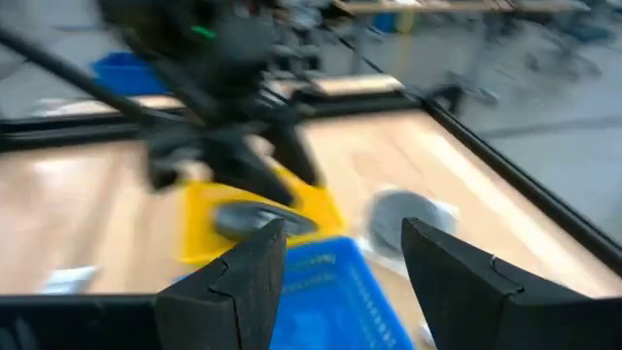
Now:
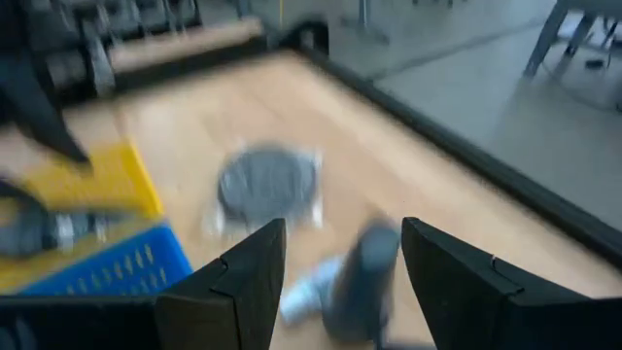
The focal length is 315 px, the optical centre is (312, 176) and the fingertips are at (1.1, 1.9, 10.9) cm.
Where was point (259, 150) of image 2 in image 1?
[404, 195]
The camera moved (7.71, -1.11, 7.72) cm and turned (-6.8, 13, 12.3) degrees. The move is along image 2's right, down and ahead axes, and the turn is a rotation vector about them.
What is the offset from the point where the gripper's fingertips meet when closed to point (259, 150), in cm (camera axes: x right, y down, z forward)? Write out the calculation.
In image 1: (404, 195)
Lens distortion: small
Corrected for the turn = (404, 195) rotated by (6.8, -13, -12.3) degrees = (329, 146)
Parallax in x = 329 - 259 = 70 px
Pixels from centre = 329 - 312 = 17 px
Depth = (focal length · move right - pixels from centre · move ahead) / parallax = (315 · 7.71 - 17 · 7.72) / 70 = (2428.65 - 131.24) / 70 = 2297.41 / 70 = 32.8 cm
Right of the camera = (x - centre x) · depth / focal length = (259 - 312) · 32.8 / 315 = -5.5 cm
Down from the camera = (y - centre y) · depth / focal length = (150 - 176) · 32.8 / 315 = -2.7 cm
From the fingertips = (right, down, depth) - fingertips = (-5.5, -2.7, 32.8) - (1.1, 1.9, 10.9) = (-6.6, -4.6, 21.9) cm
Is that point where the fingertips would close? no
